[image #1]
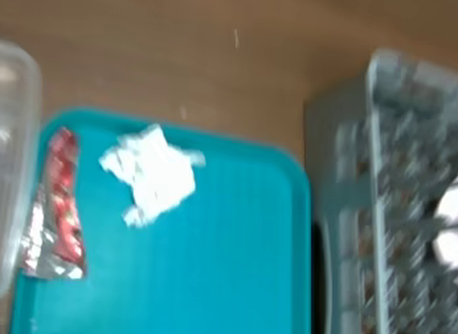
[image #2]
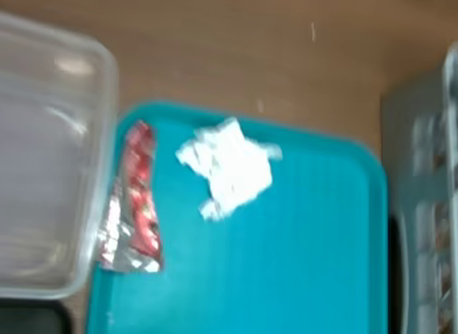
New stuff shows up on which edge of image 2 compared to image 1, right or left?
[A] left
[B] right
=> A
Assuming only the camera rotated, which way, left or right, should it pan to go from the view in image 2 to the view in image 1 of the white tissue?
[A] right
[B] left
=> A
